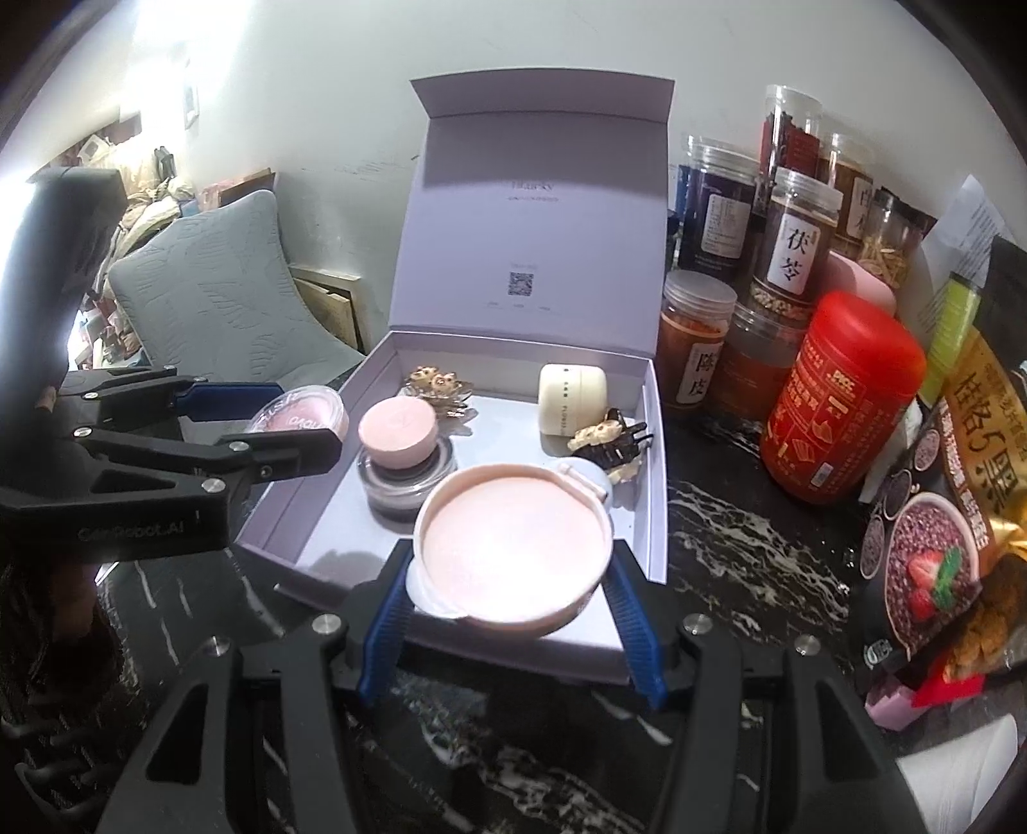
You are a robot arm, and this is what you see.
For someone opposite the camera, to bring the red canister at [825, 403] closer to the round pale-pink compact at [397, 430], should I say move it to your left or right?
right
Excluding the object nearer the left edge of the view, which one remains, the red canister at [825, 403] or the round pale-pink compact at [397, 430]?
the red canister
